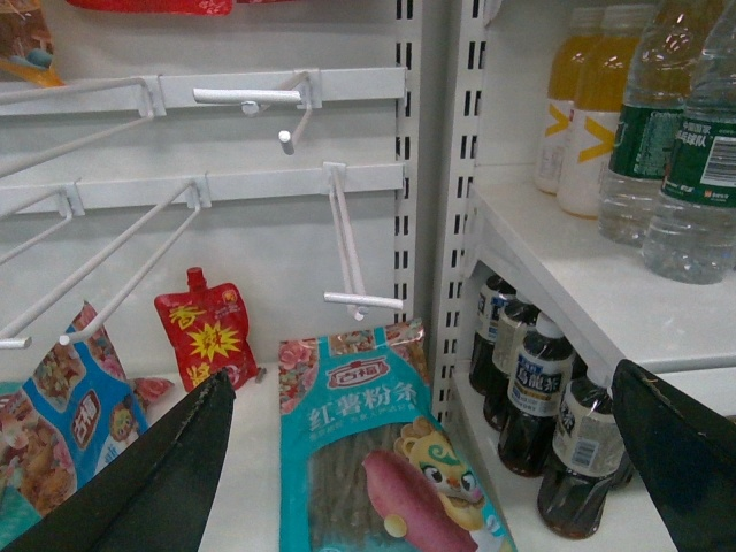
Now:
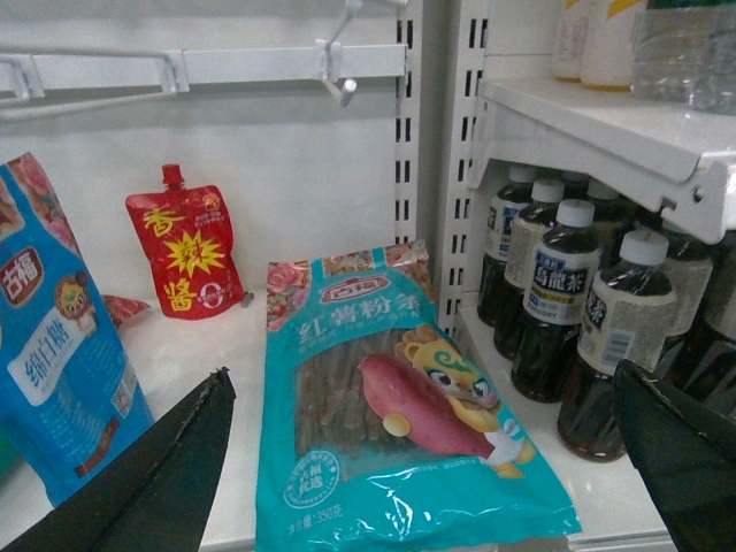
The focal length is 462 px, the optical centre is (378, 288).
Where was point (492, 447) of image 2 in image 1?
[476, 546]
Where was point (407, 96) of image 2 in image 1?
[405, 197]
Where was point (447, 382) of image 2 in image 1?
[439, 479]
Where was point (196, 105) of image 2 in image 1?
[215, 211]
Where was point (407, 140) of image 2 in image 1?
[405, 234]
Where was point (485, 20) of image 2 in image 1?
[475, 136]
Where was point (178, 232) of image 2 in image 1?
[200, 324]
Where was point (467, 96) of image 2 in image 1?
[459, 197]
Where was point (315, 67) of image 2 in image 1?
[323, 184]
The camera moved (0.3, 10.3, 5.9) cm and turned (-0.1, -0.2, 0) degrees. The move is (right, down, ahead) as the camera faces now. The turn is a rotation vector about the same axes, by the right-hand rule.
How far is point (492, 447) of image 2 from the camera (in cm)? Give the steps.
Same point in image 1: (476, 546)
Lens distortion: small
Corrected for the turn = (476, 546) rotated by (0.1, 0.2, 0) degrees = (478, 545)
Parallax in y = 545 - 447 = 98 px
Pixels from centre = 545 - 288 = 257 px
Depth = (focal length * move down - pixels from centre * move ahead) / parallax = (462 * 10.3 - 257 * 5.9) / 98 = (4758.6 - 1516.3) / 98 = 3242.3 / 98 = 33.1 cm
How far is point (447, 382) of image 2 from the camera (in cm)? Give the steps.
Same point in image 1: (439, 479)
Lens distortion: small
Corrected for the turn = (439, 479) rotated by (0.1, 0.2, 0) degrees = (441, 478)
Parallax in y = 478 - 382 = 96 px
Pixels from centre = 478 - 288 = 190 px
Depth = (focal length * move down - pixels from centre * move ahead) / parallax = (462 * 10.3 - 190 * 5.9) / 96 = (4758.6 - 1121) / 96 = 3637.6 / 96 = 37.9 cm
